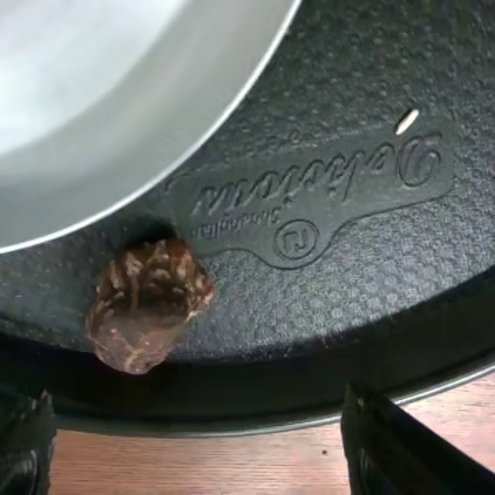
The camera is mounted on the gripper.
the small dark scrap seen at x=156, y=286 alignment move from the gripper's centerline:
left 1.2 cm and up 0.7 cm
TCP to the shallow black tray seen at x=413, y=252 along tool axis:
6.0 cm
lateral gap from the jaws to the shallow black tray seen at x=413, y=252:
right 7.0 cm
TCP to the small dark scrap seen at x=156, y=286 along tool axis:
3.8 cm
